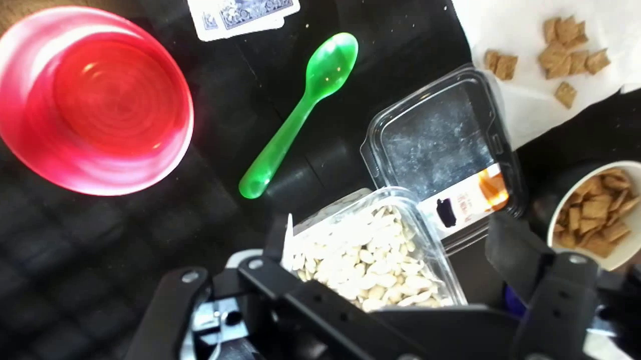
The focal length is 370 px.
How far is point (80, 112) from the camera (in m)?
0.28
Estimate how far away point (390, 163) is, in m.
0.34
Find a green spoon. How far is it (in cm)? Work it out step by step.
Location: (300, 113)
Opposite edges: (254, 198), (349, 33)
Apparent span = √((349 − 254)² + (198 − 33)²) = 190 px
Actual span ≈ 16.1 cm
Depth = focal length × actual span / apparent span = 370 × 16.1 / 190 = 31.4 cm
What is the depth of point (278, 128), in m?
0.32
